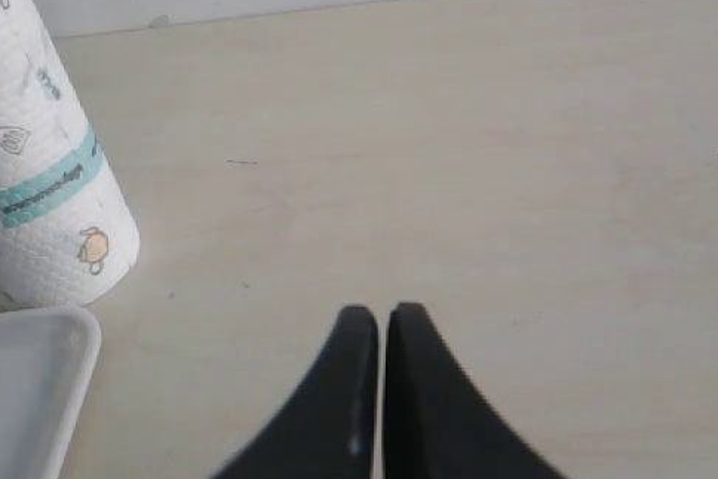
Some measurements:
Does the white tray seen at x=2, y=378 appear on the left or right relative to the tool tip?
Left
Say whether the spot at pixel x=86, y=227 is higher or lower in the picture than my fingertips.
Higher
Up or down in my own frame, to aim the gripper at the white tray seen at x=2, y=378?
Down
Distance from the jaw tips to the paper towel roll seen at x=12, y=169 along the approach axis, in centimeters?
21.9 centimeters
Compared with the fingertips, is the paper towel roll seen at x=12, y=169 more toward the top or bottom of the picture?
Top
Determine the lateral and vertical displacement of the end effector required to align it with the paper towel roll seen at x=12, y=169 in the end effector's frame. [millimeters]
Left: 171 millimeters and down: 51 millimeters
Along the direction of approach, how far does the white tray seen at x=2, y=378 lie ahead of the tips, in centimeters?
20.3 centimeters
